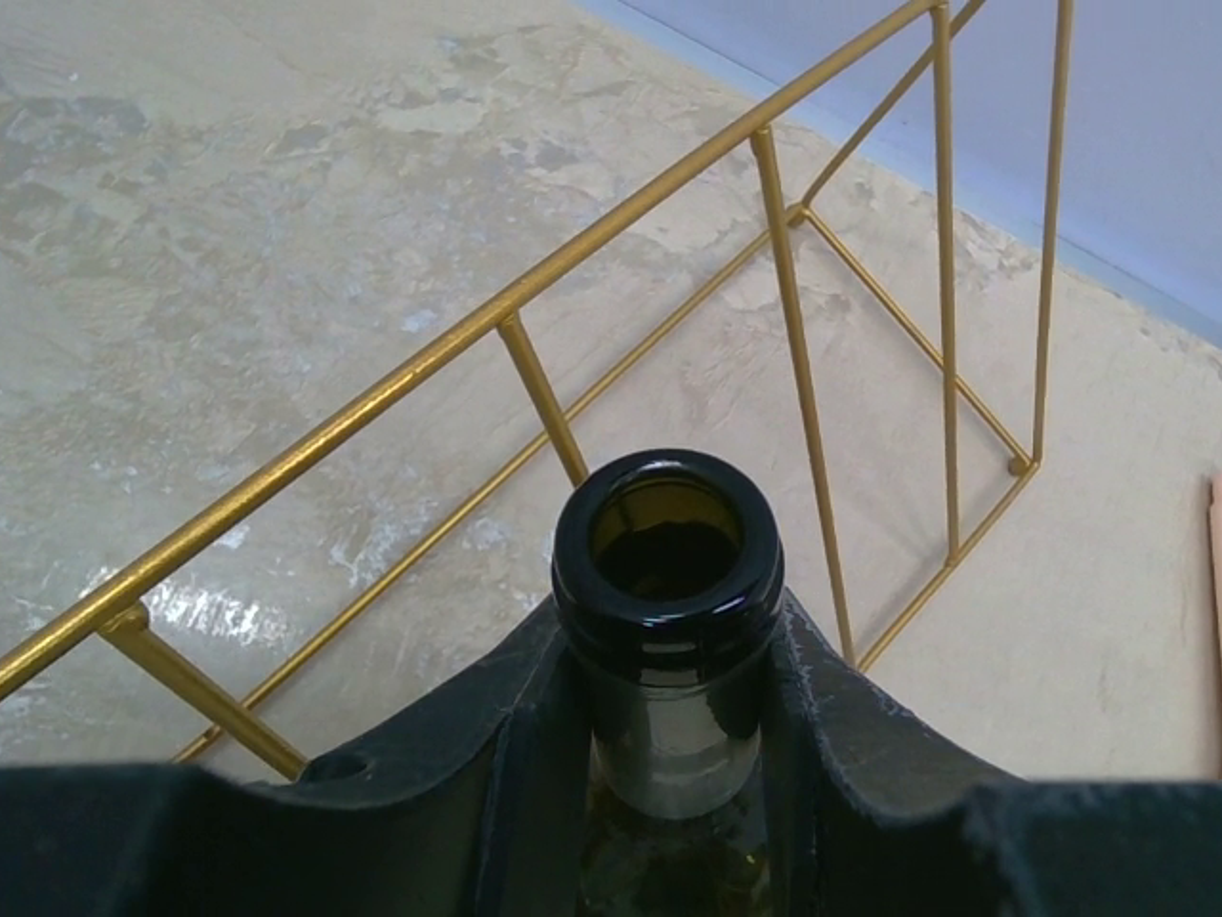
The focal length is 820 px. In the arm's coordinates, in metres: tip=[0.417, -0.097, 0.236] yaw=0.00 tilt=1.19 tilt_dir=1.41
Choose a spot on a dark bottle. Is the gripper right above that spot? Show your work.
Dark bottle: pixel (665, 554)
Where the gripper would land: (498, 676)
Offset right in the picture ≈ -0.014 m (measured parallel to the ground, though from here the point appears right of the landing spot)
Offset up in the picture ≈ 0.000 m
Picture right, in the arm's axes = (cos(yaw), sin(yaw)) = (cos(0.00), sin(0.00)) = (1.000, 0.000)
Picture up, in the arm's axes = (-sin(yaw), cos(yaw)) = (0.000, 1.000)
Move = offset right × picture right + offset up × picture up = -0.014 × (1.000, 0.000) + 0.000 × (0.000, 1.000) = (-0.014, 0.000) m
Target = tip + move = (0.417, -0.097) + (-0.014, 0.000) = (0.403, -0.097) m
Distance to move = √((-0.014)² + 0.000²) = 0.014 m
Lined up (within 0.02 m)? 0.014 < 0.02, so yes
